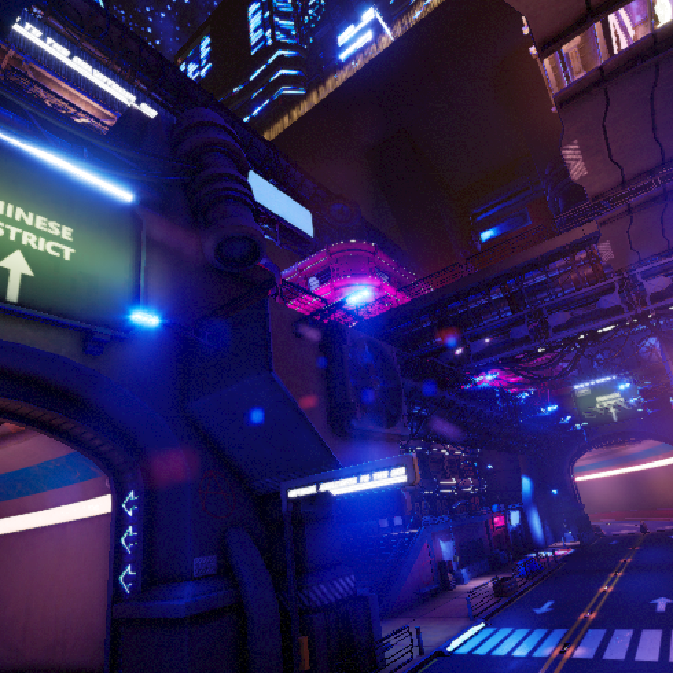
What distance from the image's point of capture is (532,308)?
85.0 ft

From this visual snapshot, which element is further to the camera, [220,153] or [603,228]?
[220,153]

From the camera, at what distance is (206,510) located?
16393 millimetres

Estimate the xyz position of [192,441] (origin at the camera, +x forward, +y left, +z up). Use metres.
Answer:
(17.04, 5.45, -4.10)

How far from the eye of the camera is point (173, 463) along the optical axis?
1692cm

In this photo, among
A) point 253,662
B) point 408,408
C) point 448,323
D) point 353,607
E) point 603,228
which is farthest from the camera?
point 448,323

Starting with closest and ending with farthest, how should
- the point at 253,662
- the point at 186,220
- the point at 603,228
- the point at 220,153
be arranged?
the point at 603,228
the point at 253,662
the point at 186,220
the point at 220,153

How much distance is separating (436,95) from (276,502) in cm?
7350

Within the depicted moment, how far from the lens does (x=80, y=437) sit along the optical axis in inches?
720

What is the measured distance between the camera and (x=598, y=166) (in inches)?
402

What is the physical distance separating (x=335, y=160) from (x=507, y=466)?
60.6 m

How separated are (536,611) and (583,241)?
20.3 m

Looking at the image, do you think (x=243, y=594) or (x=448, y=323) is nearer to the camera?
(x=243, y=594)

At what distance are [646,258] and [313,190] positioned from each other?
48899 mm

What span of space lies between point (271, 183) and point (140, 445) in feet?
143

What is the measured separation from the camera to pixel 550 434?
159ft

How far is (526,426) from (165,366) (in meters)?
34.8

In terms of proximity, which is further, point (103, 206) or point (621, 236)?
point (103, 206)

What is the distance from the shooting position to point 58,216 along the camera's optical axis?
15639mm

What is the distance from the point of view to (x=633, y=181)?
35.6 feet

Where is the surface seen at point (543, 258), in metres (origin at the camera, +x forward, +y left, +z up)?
(25.25, -12.10, 4.44)

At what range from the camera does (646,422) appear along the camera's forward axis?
161 feet

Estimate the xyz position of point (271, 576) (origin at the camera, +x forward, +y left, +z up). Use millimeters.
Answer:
(16994, 2567, -9600)
